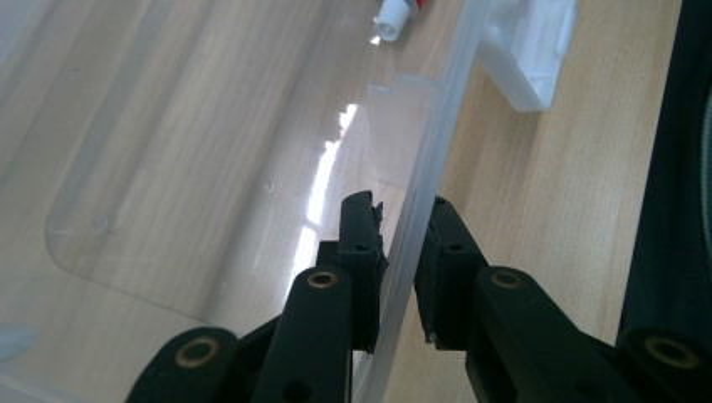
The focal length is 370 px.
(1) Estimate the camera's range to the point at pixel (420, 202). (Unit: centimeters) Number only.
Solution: 8.6
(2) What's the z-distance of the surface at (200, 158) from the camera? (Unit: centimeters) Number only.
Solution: 19.3
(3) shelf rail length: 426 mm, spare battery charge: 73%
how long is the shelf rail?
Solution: the shelf rail is 426 mm long.
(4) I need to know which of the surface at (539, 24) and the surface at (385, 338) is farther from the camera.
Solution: surface at (539, 24)
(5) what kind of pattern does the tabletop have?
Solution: it has a fine, straight wood grain pattern.
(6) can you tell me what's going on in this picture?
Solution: a black two-fingered gripper is reaching down with its fingers on either side of the rim of a clear plastic container. the container sits on a light wooden surface, with a smaller translucent plastic piece beside it. something with a white tip and a bit of red is partly visible at the top.
